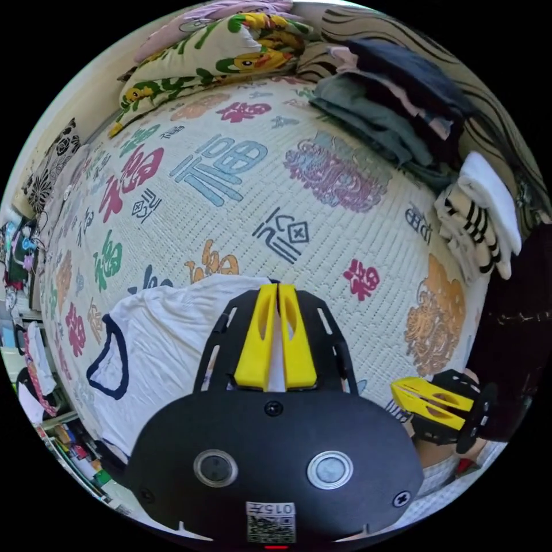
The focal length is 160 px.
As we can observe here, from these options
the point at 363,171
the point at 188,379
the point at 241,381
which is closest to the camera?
the point at 241,381

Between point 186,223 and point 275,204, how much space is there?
0.458 ft

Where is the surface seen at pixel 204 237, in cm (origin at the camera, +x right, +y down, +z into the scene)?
(-10.4, -6.4, 21.4)

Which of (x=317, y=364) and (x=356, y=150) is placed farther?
(x=356, y=150)

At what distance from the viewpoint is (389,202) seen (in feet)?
0.73

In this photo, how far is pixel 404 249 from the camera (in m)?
0.21

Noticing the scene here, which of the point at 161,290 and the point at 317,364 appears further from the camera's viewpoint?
the point at 161,290

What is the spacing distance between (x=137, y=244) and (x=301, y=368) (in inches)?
12.46

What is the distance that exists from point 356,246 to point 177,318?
0.897 feet

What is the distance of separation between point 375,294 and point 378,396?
0.16 metres

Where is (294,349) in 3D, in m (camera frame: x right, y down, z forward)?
(0.008, 0.032, 0.073)

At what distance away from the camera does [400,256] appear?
0.21 metres

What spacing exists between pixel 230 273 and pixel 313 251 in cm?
11.4

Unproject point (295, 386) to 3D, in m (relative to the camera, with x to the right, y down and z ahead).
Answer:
(0.007, 0.044, 0.059)

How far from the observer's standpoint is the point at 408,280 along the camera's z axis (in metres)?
0.20

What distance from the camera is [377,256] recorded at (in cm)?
21.0

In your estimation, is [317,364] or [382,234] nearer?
[317,364]

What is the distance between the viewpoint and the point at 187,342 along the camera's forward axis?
0.645 ft

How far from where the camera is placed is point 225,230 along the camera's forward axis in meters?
0.22

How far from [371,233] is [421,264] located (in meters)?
0.11

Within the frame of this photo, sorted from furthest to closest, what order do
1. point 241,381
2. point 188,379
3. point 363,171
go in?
1. point 363,171
2. point 188,379
3. point 241,381

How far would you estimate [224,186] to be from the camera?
0.23 meters

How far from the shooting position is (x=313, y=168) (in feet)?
0.76
